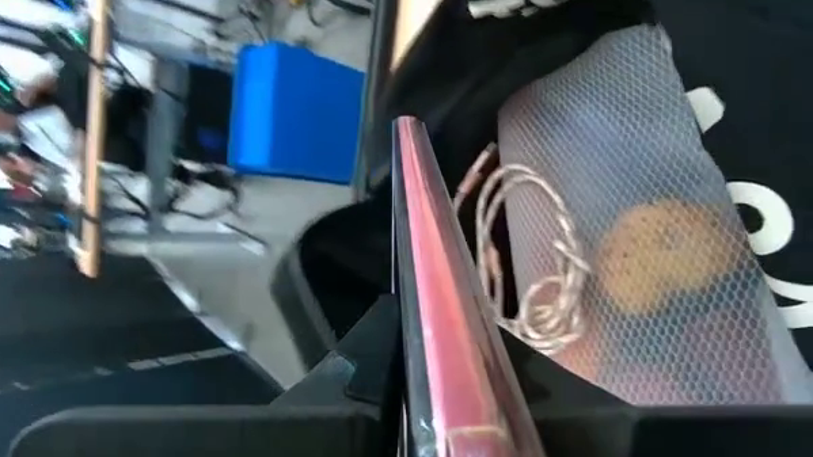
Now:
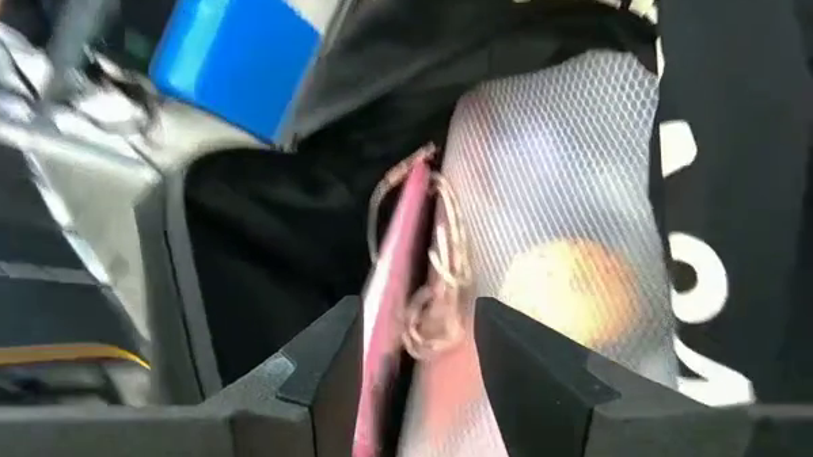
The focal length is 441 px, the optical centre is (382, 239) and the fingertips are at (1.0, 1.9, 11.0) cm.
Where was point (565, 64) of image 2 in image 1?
[591, 49]
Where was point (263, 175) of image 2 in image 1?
[356, 228]
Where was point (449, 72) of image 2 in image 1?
[488, 89]
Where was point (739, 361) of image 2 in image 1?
out of view
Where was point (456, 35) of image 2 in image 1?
[484, 58]
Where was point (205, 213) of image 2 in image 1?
[319, 268]
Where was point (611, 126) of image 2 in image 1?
[654, 86]
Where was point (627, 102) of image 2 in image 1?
[658, 60]
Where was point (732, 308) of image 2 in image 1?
[796, 237]
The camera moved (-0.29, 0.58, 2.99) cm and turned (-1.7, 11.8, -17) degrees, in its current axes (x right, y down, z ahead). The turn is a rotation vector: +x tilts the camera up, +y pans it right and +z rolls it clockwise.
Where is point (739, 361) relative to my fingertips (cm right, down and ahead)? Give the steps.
Same point in image 1: out of view, so can't triangulate
Estimated depth ≈ 11.2 cm
Right of the camera = (x − centre x) × depth / focal length = (739 − 382) × 11.2 / 441 = 9.1 cm
Down from the camera = (y − centre y) × depth / focal length = (361 − 239) × 11.2 / 441 = 3.1 cm
From the fingertips = (right, down, depth) − fingertips = (9.1, 3.1, 11.2) − (1.0, 1.9, 11.0) = (8.1, 1.2, 0.2) cm
Between the fingers? no
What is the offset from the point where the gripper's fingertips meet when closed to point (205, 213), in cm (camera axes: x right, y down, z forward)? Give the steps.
Same point in image 1: (319, 268)
Lens distortion: small, but the shift is too small to rely on once the turn is undone
Estimated depth ≈ 19.0 cm
Right of the camera = (x − centre x) × depth / focal length = (205 − 382) × 19.0 / 441 = -7.6 cm
Down from the camera = (y − centre y) × depth / focal length = (213 − 239) × 19.0 / 441 = -1.1 cm
From the fingertips = (right, down, depth) − fingertips = (-7.6, -1.1, 19.0) − (1.0, 1.9, 11.0) = (-8.6, -3.0, 8.0) cm
Between the fingers? no
